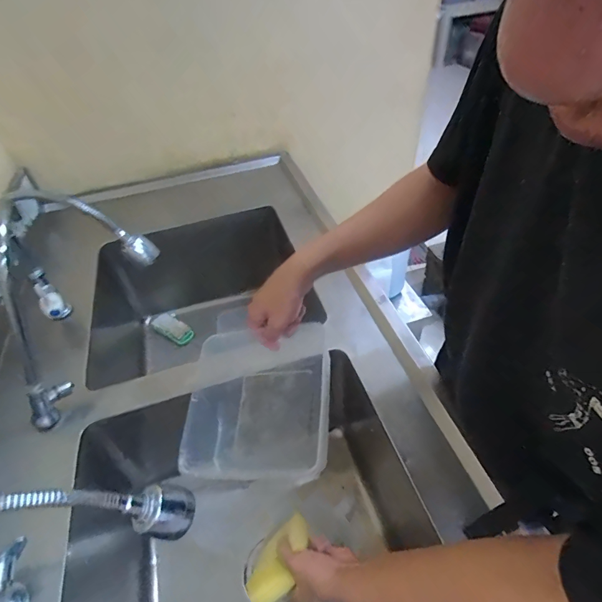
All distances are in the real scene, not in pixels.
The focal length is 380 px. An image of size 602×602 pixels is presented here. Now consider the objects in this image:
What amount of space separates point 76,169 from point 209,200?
347 millimetres

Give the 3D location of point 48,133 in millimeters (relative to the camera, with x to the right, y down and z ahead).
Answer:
(-527, -350, 793)

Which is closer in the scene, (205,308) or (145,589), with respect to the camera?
(145,589)

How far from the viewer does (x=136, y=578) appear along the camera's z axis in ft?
2.077

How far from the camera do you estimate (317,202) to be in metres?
1.262

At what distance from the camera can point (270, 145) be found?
1.179 meters

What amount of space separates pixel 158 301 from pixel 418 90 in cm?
102.4

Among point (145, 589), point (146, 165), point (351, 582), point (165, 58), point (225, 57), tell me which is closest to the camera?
point (351, 582)

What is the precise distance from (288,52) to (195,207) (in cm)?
52.1

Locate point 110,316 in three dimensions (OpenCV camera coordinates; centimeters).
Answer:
(-53.8, 4.3, 107.2)

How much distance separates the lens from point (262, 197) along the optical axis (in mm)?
1200

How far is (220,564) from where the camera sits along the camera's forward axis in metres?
0.692

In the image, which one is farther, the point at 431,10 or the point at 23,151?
the point at 431,10

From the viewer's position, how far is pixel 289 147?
1.180m

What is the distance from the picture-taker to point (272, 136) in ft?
3.847

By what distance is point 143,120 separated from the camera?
104.8 cm

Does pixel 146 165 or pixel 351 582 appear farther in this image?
pixel 146 165

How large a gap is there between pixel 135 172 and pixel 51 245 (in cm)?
34.6

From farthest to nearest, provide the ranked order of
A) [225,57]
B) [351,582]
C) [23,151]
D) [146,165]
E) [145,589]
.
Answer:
[146,165], [225,57], [23,151], [145,589], [351,582]

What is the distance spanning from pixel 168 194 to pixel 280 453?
0.854 meters

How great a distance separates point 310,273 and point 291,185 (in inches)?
31.97

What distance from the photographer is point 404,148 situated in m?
1.272

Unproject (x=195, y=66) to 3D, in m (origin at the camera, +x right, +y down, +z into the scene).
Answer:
(-0.286, -0.634, 1.027)
